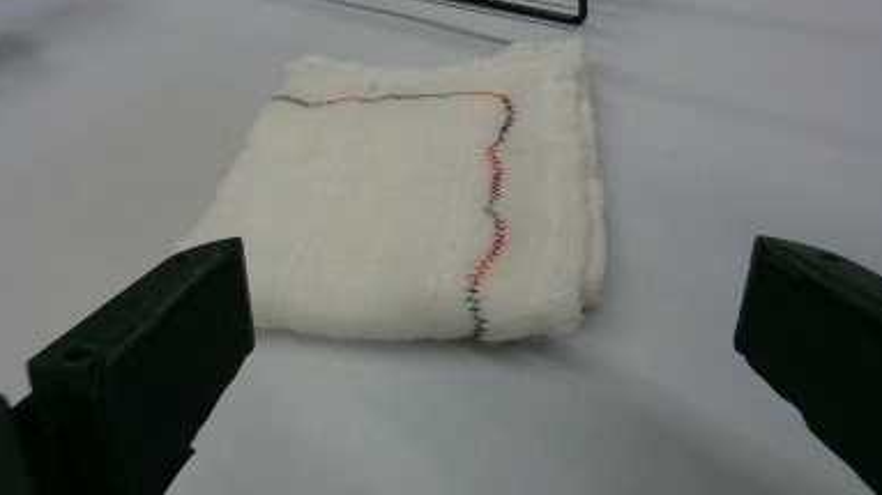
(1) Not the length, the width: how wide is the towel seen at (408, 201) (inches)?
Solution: roughly 5.9 inches
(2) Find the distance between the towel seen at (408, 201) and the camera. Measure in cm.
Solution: roughly 18.1 centimetres
